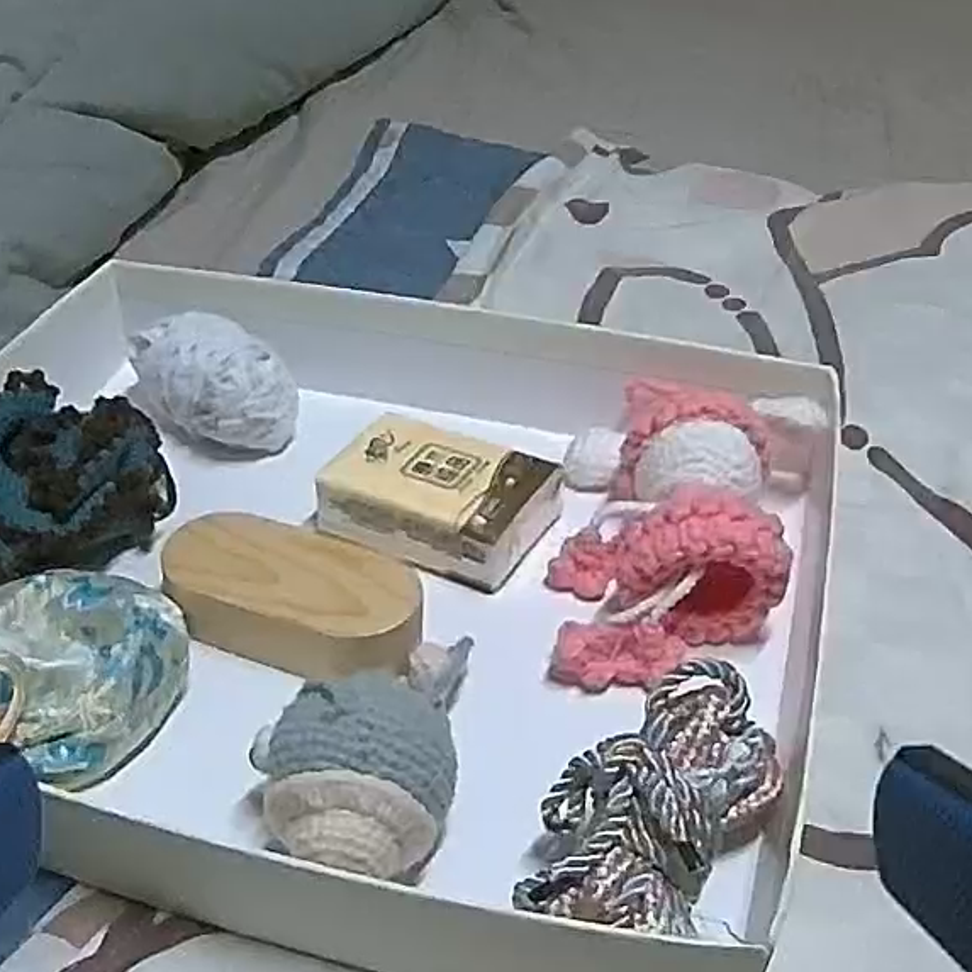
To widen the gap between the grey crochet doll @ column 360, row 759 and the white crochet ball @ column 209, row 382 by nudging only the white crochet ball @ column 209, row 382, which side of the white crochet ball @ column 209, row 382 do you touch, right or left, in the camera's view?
Right
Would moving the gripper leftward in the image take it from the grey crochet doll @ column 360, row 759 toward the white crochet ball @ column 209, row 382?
Yes
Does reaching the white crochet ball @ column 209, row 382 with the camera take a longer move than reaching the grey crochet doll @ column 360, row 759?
Yes
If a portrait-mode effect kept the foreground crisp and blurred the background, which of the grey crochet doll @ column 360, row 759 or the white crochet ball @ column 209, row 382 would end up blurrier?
The white crochet ball
